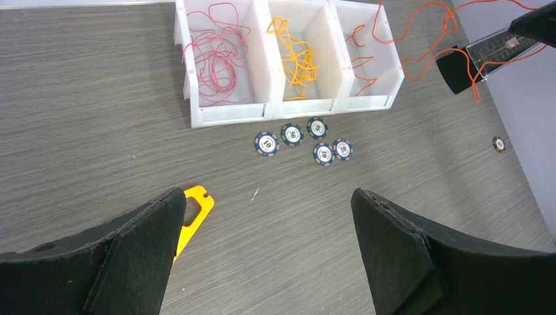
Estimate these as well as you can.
### For alignment with the white three-part bin at column 323, row 21, what lateral step should the arm take? No need to be exact.
3 inches right

### How far ahead along the tool axis is the white three-part bin at column 323, row 21 from the TCP? No need to be exact.
about 15 inches

